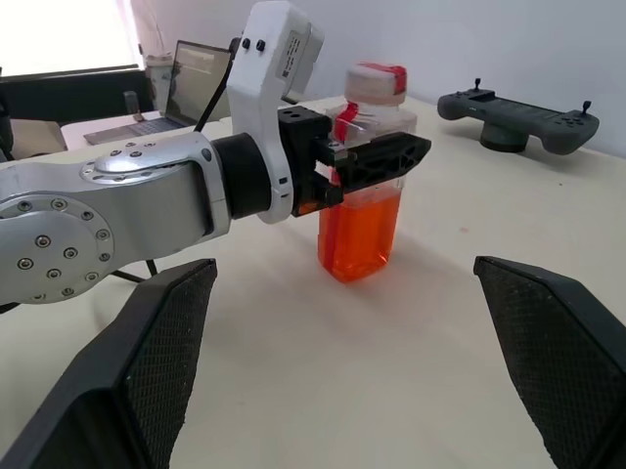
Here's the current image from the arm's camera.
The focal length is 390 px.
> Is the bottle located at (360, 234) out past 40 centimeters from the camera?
Nope.
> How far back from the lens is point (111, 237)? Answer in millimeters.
Somewhere near 187 millimeters.
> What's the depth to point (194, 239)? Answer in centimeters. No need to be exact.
Around 21 centimeters.
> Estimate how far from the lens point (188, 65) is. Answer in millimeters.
It's 1064 millimeters away.
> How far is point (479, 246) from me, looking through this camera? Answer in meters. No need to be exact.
Around 0.36 meters.
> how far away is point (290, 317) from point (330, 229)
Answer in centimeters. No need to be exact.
That's roughly 7 centimeters.
